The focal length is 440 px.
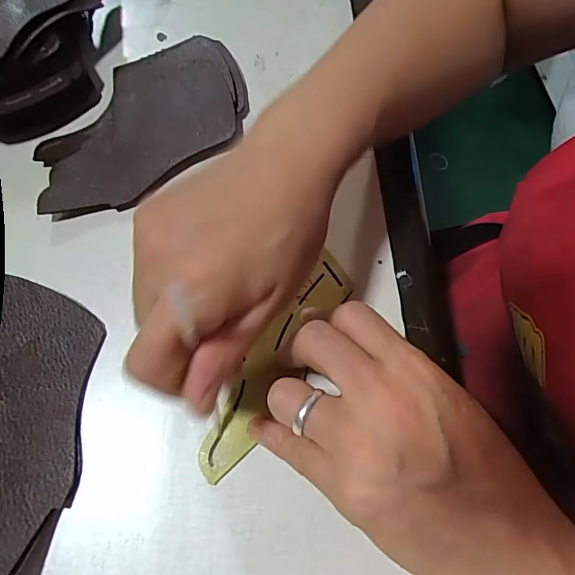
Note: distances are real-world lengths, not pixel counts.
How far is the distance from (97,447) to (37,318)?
8.0cm

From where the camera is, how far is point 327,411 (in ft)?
0.60

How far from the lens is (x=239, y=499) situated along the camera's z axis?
0.22m

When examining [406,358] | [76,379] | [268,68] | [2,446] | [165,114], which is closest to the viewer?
[406,358]

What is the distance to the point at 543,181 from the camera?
0.20 m

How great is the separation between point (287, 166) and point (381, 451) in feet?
0.41

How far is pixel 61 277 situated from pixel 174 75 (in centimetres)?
16.3

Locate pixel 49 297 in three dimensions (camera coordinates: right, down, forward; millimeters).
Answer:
(-136, 6, 253)

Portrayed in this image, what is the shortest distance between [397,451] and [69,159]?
10.62 inches

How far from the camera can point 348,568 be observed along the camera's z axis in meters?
0.21

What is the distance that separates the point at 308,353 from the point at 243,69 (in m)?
0.24

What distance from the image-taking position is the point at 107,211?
0.28 meters

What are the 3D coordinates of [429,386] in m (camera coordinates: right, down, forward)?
(0.061, 0.043, 0.190)

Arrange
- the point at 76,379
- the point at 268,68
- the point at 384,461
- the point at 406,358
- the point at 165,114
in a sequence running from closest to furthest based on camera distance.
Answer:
the point at 384,461 < the point at 406,358 < the point at 76,379 < the point at 165,114 < the point at 268,68

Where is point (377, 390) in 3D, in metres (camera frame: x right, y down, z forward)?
(0.038, 0.043, 0.184)

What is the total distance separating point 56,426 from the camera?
0.755ft

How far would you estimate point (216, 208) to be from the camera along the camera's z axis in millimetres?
170

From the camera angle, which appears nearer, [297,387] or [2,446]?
[297,387]

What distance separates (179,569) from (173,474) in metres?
0.04

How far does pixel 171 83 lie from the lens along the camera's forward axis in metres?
0.31

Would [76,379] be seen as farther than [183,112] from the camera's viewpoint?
No

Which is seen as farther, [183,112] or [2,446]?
[183,112]

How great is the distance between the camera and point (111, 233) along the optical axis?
0.913 feet
